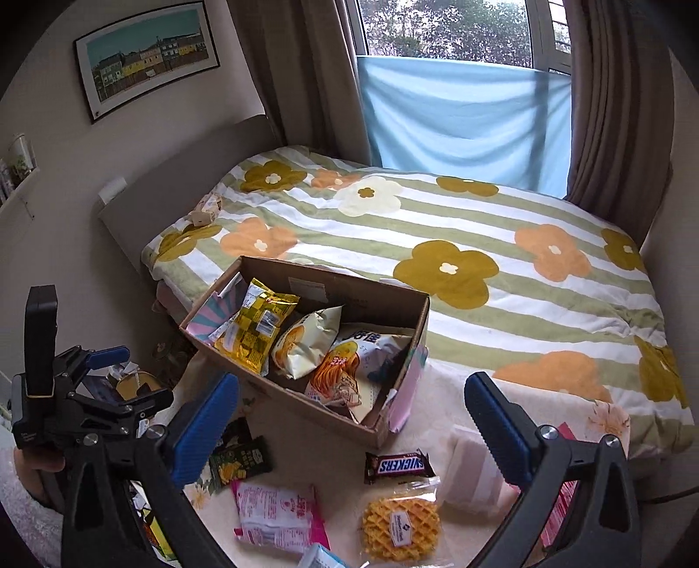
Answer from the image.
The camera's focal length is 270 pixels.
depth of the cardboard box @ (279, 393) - 27 cm
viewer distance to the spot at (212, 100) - 100 cm
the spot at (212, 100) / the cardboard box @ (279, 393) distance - 152 cm
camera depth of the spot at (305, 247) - 88 cm
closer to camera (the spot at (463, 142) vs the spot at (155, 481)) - the spot at (155, 481)
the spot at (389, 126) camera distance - 125 cm
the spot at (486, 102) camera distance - 91 cm
